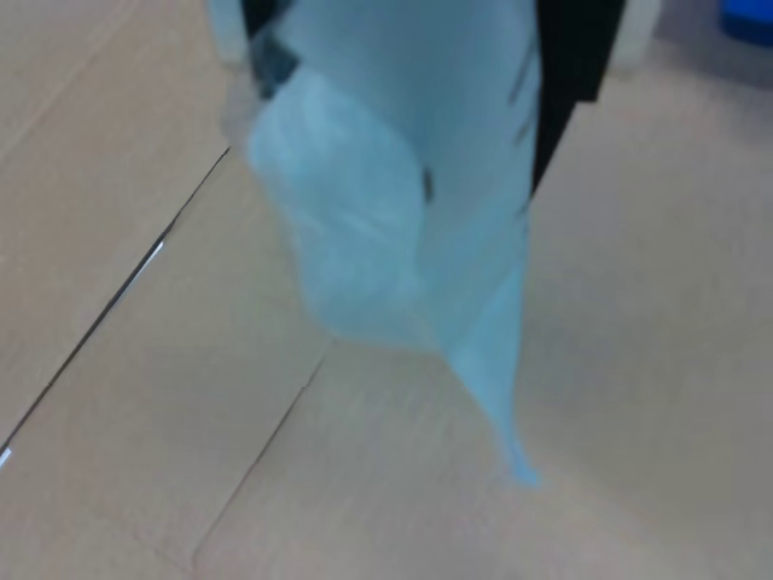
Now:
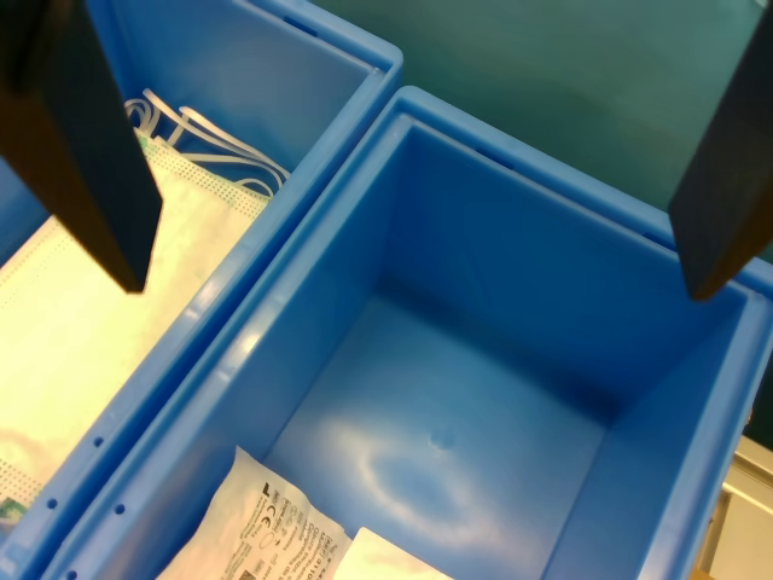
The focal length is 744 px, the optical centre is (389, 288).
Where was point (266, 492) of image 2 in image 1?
out of view
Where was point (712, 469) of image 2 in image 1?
out of view
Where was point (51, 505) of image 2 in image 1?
out of view
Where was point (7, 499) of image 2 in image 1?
out of view
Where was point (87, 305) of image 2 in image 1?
out of view
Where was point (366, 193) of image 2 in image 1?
out of view
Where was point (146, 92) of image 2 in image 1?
out of view
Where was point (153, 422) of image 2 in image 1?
out of view
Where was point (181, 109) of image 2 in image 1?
out of view
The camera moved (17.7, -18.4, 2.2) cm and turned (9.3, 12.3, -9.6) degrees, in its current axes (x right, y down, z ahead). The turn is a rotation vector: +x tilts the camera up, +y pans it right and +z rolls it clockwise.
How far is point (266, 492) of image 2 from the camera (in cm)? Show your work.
Match in image 1: out of view, so can't triangulate
Estimated depth ≈ 28.3 cm
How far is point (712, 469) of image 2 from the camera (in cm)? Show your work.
Match in image 1: out of view, so can't triangulate
Estimated depth ≈ 21.8 cm
